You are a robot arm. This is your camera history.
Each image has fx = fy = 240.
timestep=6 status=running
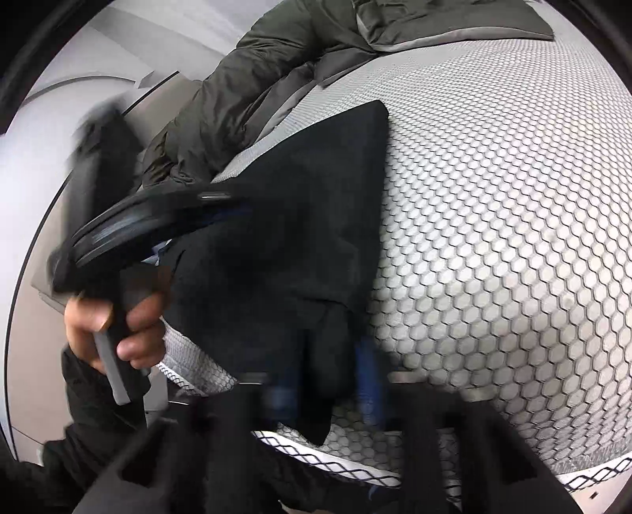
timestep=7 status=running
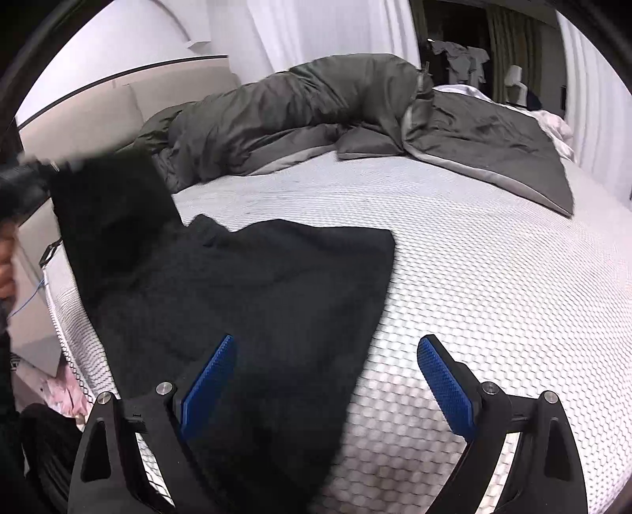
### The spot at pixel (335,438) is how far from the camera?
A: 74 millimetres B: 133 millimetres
B

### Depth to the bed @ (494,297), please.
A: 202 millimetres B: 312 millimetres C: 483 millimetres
A

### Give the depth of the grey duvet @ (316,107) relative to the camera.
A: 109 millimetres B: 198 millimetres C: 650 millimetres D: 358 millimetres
C

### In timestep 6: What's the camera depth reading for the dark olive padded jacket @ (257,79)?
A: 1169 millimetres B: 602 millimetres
B

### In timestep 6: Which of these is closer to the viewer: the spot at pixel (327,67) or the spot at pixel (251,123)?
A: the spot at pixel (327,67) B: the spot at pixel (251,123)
A

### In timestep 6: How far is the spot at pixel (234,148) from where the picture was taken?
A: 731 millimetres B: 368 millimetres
A

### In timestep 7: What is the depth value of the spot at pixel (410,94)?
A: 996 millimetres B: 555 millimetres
B

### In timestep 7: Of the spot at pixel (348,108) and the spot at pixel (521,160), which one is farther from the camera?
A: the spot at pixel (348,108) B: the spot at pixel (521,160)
A

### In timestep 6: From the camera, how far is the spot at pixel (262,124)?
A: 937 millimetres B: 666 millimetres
B

